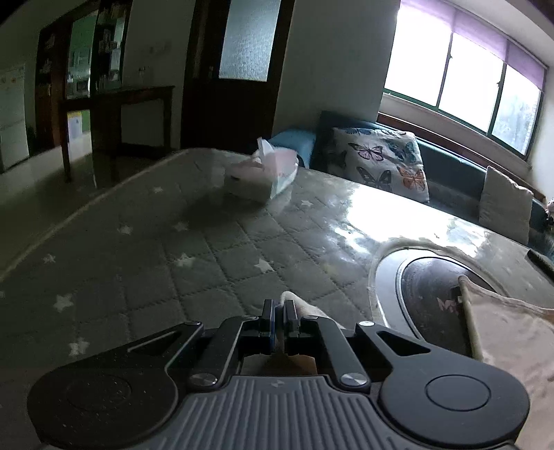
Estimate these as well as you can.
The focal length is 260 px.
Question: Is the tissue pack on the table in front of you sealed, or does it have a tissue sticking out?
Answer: A tissue is sticking out

Question: hey which is further back, point (266, 264) or the tissue box near (260, 177)
Tell me briefly.
Answer: The more distant is the tissue box near (260, 177).

Question: For this photo, is point (224, 213) or point (154, 343) closer to the camera? Tell me briefly.
Answer: Point (154, 343) is closest.

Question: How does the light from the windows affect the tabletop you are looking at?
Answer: It makes a bright, glaring reflection on part of the tabletop.

Question: Quick check: how far is the tissue box near (260, 177) from point (223, 92), in metres? Tell me briefly.
Answer: They're about 2.086 metres apart.

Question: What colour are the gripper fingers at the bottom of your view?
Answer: Black

